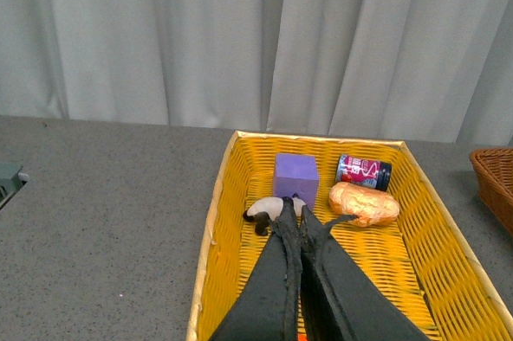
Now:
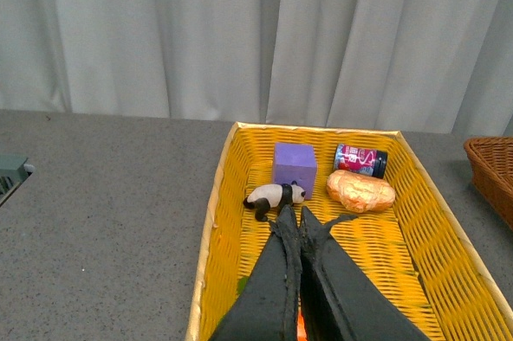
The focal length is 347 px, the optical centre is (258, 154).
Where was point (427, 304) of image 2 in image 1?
[433, 326]
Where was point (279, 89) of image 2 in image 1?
[280, 97]
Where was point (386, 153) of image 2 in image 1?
[389, 164]
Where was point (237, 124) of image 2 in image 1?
[237, 133]
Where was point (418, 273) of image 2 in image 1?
[423, 292]
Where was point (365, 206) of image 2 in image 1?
[368, 221]
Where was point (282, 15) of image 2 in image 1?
[283, 21]
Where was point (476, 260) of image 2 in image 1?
[485, 281]
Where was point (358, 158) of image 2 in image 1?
[361, 170]
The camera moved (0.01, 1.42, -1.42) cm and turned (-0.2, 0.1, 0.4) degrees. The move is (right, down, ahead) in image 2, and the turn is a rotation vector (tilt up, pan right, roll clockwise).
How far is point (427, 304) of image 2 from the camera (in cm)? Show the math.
Match in image 1: (433, 326)
Lens distortion: small
Corrected for the turn = (433, 326) rotated by (0.2, -0.1, -0.4) degrees = (433, 323)
Shift in y = 323 - 304 = 19 px
Pixels from centre = 323 - 154 = 169 px
Depth = (focal length * move down - pixels from centre * move ahead) / shift = (347 * 1.42 - 169 * (-1.42)) / 19 = (492.74 - (-239.98)) / 19 = 732.72 / 19 = 38.6 cm
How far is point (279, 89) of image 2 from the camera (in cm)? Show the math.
Match in image 1: (280, 97)
Lens distortion: small
Corrected for the turn = (280, 97) rotated by (0.2, -0.1, -0.4) degrees = (279, 96)
Shift in y = 96 - 89 = 7 px, too small to triangulate
Estimated depth ~ 66.4 cm
